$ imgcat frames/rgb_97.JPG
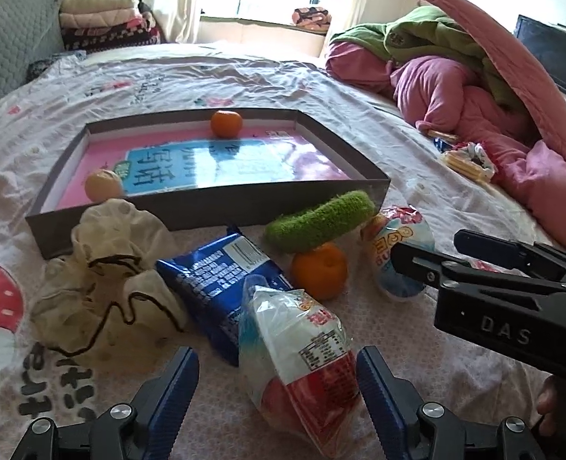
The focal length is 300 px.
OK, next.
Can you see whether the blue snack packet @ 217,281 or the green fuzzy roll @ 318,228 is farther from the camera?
The green fuzzy roll
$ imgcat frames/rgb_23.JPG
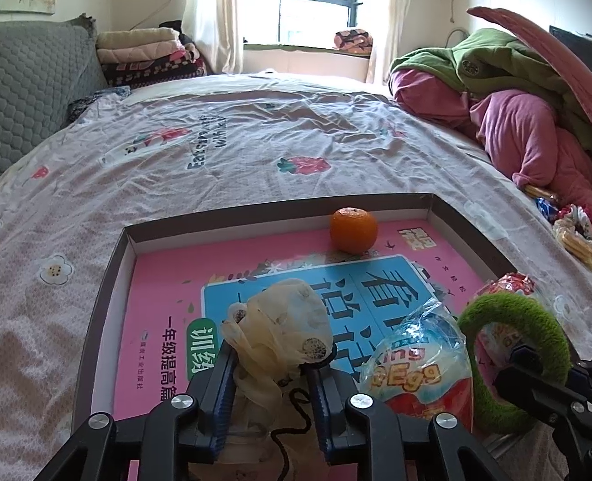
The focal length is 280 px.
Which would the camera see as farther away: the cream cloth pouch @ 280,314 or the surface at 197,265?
The surface at 197,265
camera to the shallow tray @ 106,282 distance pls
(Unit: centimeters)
Approx. 15.7cm
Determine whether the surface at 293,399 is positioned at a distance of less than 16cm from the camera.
Yes
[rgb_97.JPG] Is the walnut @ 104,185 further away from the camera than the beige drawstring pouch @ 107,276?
Yes
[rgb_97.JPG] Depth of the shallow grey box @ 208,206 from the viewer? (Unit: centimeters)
Approx. 20.7cm
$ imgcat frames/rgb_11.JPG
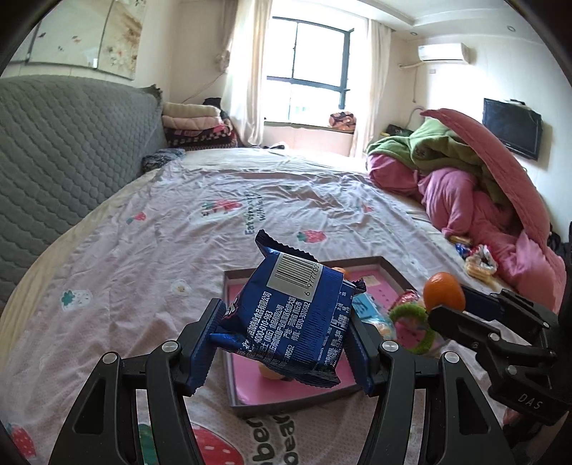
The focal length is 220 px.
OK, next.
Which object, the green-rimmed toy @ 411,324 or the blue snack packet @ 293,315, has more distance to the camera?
The green-rimmed toy
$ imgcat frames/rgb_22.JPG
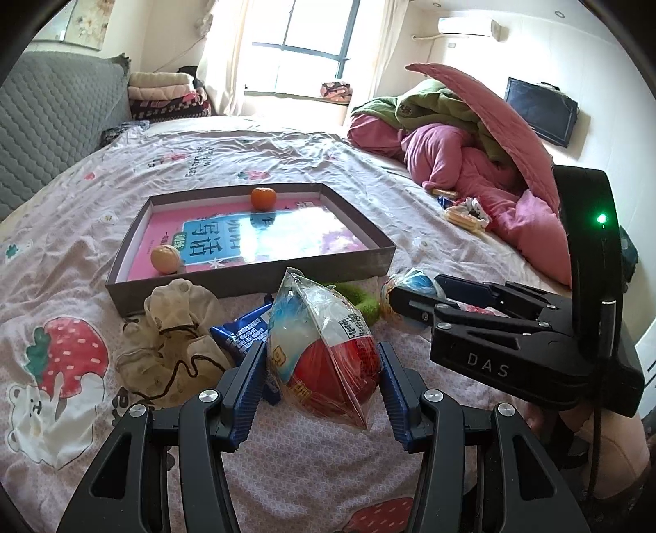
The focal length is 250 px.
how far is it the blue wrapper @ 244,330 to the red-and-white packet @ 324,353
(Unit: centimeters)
Approx. 9.8cm
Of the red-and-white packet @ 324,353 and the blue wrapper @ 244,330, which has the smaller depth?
The red-and-white packet
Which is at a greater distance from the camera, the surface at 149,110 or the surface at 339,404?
The surface at 149,110
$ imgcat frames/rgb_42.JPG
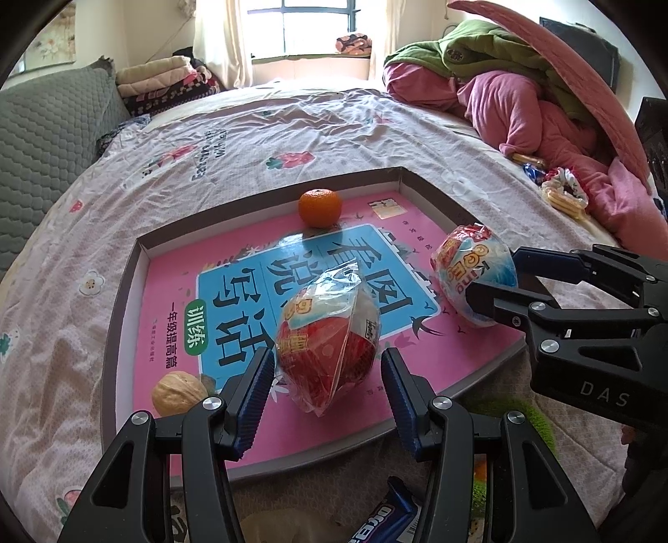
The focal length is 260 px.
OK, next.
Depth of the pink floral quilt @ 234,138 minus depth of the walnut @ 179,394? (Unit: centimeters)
Approx. 31.7cm
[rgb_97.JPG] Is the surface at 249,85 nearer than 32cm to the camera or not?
No
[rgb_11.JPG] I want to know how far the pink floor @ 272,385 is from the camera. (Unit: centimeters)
Approx. 21.6cm
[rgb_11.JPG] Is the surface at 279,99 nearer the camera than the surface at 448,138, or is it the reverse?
The surface at 448,138
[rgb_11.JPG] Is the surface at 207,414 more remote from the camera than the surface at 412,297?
No
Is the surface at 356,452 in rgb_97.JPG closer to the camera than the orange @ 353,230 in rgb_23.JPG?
Yes
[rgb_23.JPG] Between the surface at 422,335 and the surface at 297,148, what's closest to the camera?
The surface at 422,335
